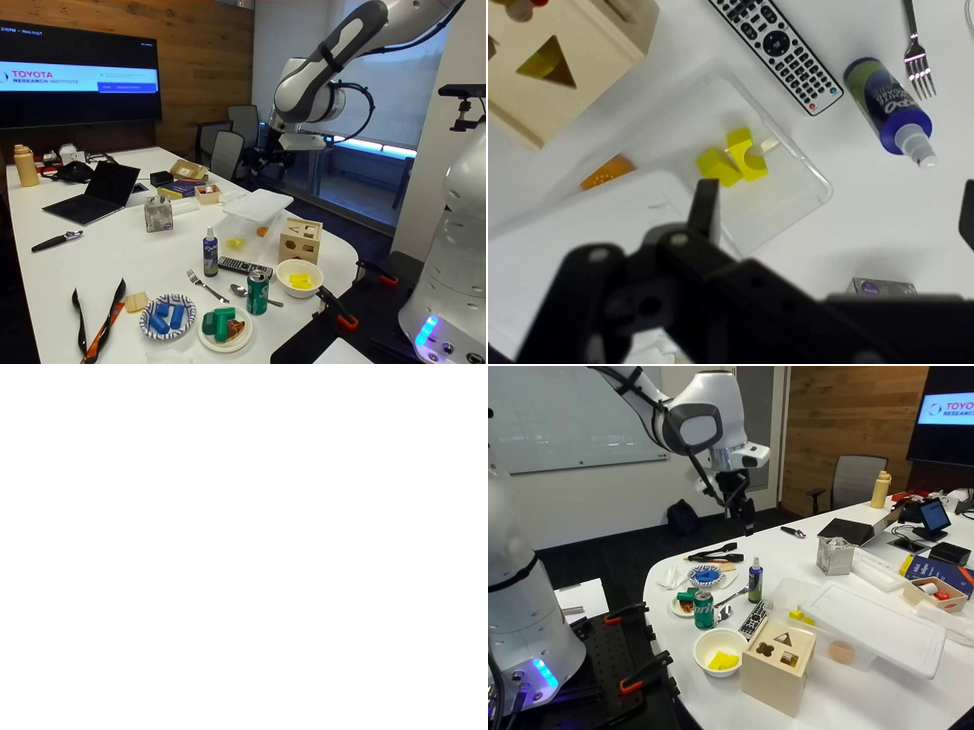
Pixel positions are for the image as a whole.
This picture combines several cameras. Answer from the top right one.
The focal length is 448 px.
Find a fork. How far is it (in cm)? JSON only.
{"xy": [913, 39], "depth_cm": 52.7}
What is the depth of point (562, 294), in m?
0.094
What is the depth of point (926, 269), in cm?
75.9
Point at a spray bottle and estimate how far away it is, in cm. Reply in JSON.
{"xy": [889, 107], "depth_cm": 43.5}
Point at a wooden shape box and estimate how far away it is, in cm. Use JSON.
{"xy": [518, 47], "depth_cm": 35.8}
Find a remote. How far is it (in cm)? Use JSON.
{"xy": [771, 36], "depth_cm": 48.9}
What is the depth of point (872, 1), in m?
0.502
